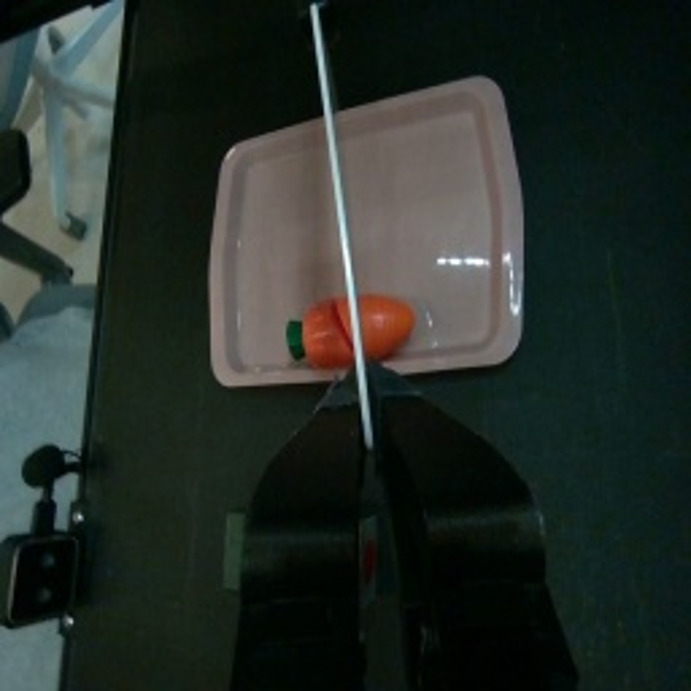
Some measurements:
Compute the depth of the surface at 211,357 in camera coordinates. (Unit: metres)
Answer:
0.329 metres.
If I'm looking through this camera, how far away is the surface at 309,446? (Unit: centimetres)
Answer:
9.2 centimetres.
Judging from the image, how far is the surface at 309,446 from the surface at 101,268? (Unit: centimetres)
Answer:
39.2 centimetres.
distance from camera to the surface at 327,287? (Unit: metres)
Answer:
0.315 metres.
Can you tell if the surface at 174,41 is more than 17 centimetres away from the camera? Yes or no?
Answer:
Yes.
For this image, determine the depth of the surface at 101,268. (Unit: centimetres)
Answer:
40.5 centimetres.
